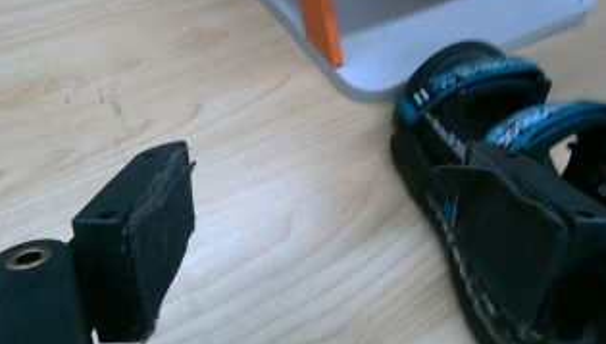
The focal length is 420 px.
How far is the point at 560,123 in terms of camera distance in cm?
17.2

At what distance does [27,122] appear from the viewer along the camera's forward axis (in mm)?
252

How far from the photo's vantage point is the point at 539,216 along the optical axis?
0.255ft

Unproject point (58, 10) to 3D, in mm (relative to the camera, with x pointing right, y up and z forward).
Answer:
(-186, 123, 316)

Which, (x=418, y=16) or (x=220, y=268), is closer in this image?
(x=220, y=268)

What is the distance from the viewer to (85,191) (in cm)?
22.6

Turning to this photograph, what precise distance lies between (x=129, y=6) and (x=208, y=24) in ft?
0.214

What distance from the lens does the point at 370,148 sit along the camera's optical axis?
25.4cm

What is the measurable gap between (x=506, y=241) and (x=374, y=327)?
12.0 cm

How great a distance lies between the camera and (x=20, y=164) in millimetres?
234

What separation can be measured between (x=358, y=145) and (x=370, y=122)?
0.070 ft

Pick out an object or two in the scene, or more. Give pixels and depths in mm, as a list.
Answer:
- upright sandal (506, 239): 87 mm

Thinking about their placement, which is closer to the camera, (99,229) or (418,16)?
(99,229)

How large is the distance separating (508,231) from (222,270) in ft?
0.487

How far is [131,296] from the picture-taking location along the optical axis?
76 millimetres

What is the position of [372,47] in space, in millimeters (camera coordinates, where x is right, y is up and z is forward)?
(49, 88, 297)

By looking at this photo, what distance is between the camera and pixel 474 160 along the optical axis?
102 millimetres
